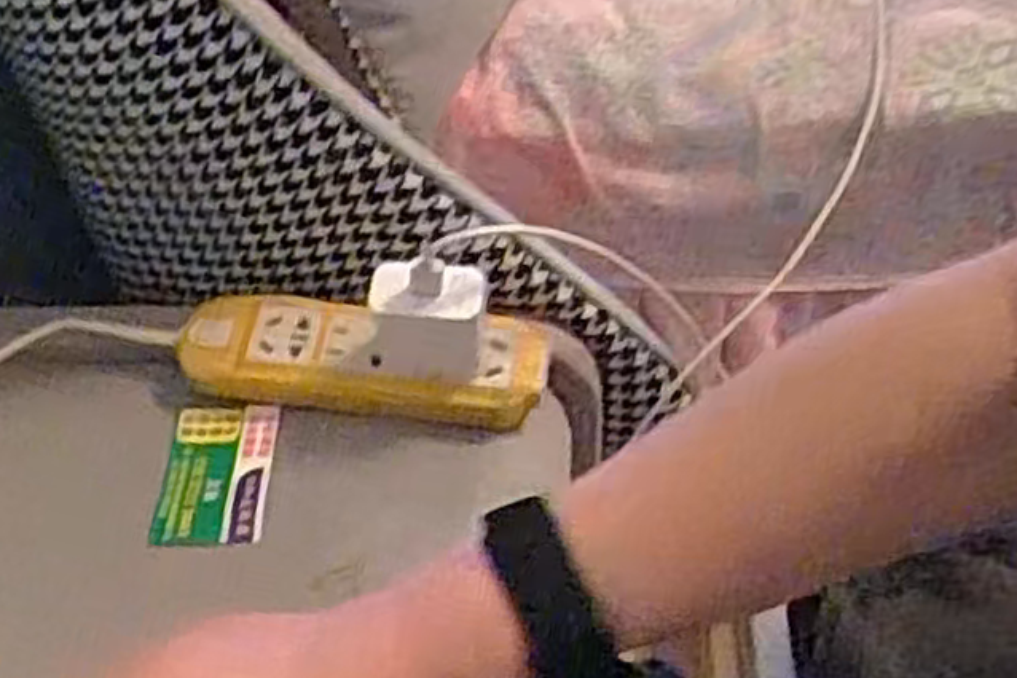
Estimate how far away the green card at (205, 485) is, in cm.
56.1
